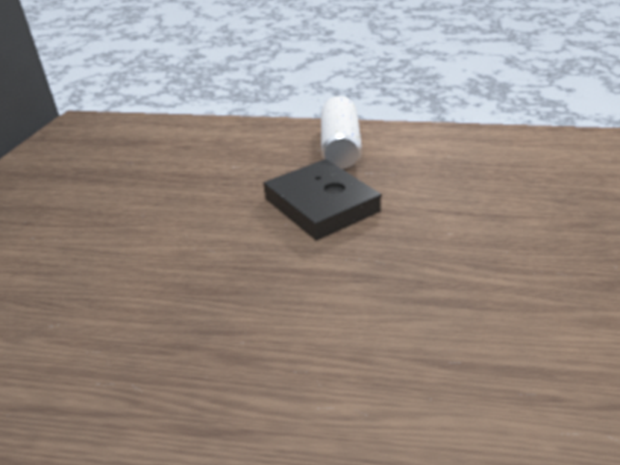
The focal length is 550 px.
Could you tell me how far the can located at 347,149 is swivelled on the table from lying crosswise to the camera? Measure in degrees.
89°
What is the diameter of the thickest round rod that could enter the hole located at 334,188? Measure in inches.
1.0 inches
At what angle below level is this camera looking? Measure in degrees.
36°
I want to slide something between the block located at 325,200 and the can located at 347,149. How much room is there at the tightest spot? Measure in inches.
0.3 inches
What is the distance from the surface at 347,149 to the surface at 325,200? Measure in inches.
4.5 inches
